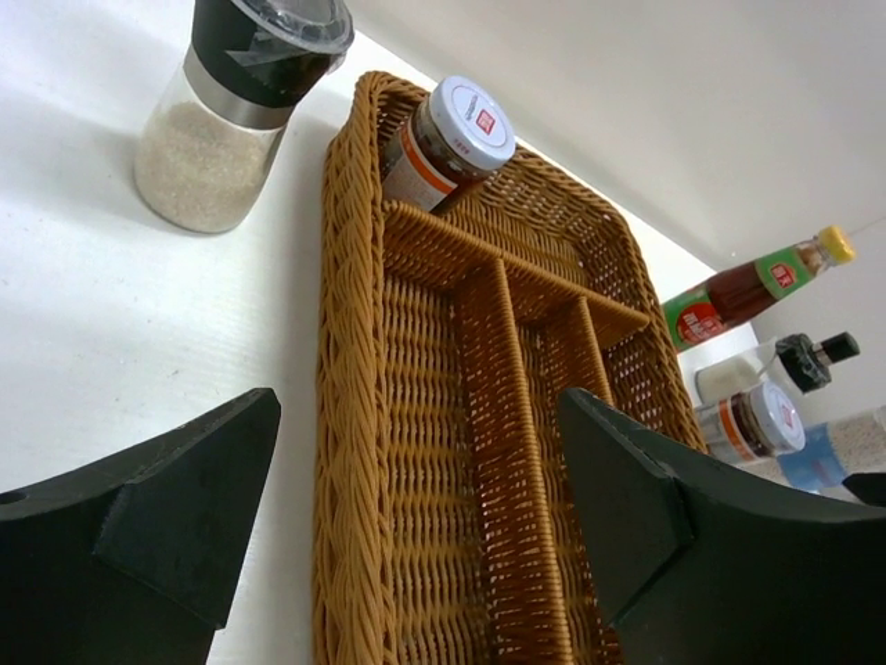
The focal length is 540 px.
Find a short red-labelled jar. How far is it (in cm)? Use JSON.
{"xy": [457, 139], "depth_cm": 30.9}
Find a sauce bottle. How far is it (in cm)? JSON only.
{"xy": [745, 290], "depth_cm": 47.6}
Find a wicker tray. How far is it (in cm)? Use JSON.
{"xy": [457, 331], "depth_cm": 36.7}
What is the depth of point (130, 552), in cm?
8.0
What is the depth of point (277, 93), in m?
0.228
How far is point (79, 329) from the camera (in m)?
0.235
